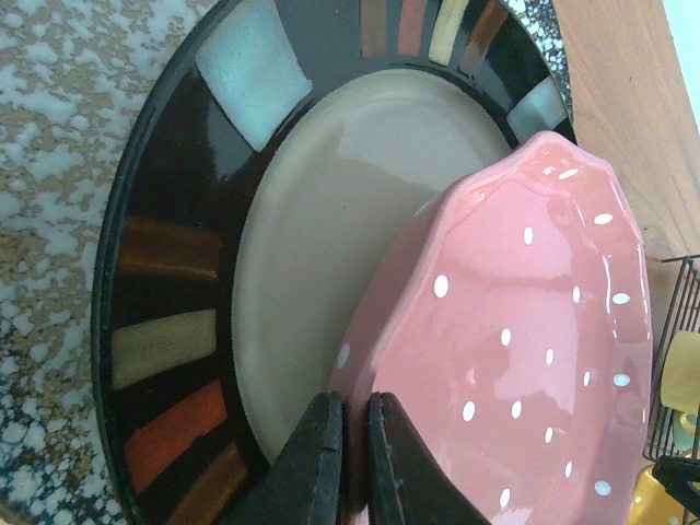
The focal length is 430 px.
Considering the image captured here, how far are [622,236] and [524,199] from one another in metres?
0.059

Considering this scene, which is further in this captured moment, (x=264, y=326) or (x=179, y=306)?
(x=264, y=326)

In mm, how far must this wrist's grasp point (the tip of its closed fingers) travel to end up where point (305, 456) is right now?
32

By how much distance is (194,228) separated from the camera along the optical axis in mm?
100

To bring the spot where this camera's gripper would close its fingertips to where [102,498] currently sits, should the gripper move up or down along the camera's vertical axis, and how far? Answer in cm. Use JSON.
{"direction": "down", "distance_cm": 1.8}

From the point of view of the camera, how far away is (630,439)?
0.197m

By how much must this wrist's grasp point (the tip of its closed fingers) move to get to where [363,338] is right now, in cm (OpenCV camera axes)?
(0.3, -1.8, 0.2)

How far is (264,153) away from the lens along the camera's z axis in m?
0.114

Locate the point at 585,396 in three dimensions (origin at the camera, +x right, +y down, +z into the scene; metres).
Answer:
(0.108, 0.060, 0.192)

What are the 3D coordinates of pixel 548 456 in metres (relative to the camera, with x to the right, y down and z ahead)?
(0.084, 0.080, 0.175)

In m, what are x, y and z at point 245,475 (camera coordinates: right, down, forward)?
(-0.028, 0.059, 0.118)

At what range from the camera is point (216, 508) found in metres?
0.109

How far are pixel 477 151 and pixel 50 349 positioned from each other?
0.158 meters

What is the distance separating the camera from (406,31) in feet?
0.449

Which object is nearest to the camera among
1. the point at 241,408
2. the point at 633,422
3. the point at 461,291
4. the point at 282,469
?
the point at 282,469

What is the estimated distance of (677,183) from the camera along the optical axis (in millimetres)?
477

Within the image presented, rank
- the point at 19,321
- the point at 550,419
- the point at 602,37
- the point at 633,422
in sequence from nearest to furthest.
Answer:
the point at 19,321 < the point at 550,419 < the point at 633,422 < the point at 602,37

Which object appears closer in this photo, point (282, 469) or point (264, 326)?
point (282, 469)

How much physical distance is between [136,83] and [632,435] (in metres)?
0.241

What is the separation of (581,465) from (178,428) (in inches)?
7.06

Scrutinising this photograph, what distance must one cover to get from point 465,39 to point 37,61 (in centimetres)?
13.0

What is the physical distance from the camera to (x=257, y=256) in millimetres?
120

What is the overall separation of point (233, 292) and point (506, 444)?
4.55 inches

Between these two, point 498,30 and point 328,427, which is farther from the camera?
point 498,30

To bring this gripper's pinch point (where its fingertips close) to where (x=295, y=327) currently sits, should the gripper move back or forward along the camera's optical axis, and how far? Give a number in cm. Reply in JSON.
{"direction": "forward", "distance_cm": 3.5}

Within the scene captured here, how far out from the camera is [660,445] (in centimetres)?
48.1

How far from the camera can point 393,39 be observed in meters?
0.135
